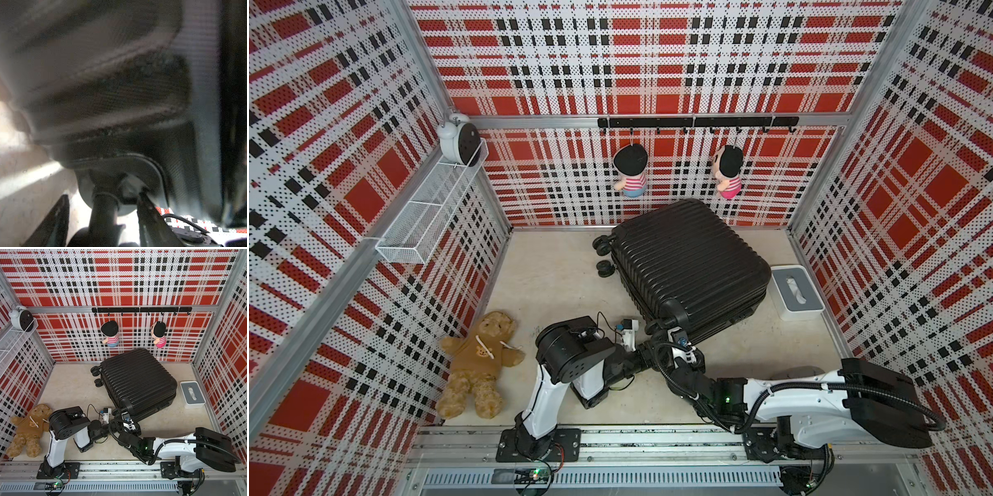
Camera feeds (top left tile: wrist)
The spot at [16, 218] sits 6.7 centimetres from the camera.
The image puts the black wheel caster located at [103, 214] at a depth of 8.3 centimetres.
Between the spot at [22, 126] and the black wheel caster located at [103, 214], the distance is 7.2 centimetres.
From where the picture was taken, the spot at [45, 202] is about 8.8 centimetres away.
The spot at [45, 202] and the spot at [35, 145] are 3.7 centimetres apart.
